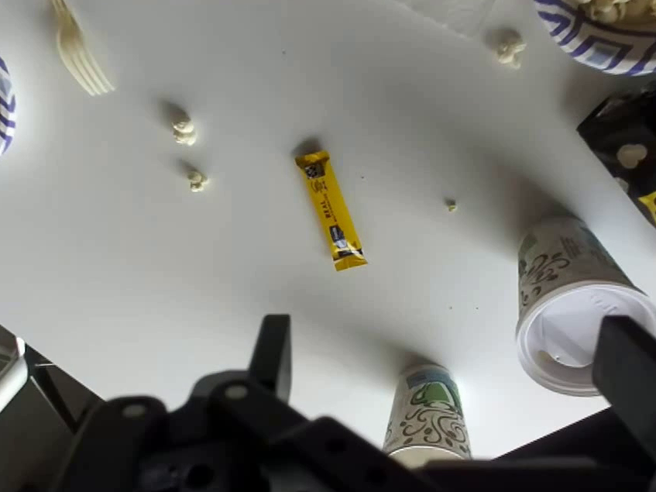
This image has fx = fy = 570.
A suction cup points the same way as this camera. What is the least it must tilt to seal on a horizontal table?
approximately 32°
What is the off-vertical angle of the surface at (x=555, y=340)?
approximately 74°
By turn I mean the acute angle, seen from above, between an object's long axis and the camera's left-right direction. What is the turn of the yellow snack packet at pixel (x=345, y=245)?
approximately 71°
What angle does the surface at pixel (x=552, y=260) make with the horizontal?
approximately 84°
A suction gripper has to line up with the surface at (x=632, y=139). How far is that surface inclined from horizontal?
approximately 30°
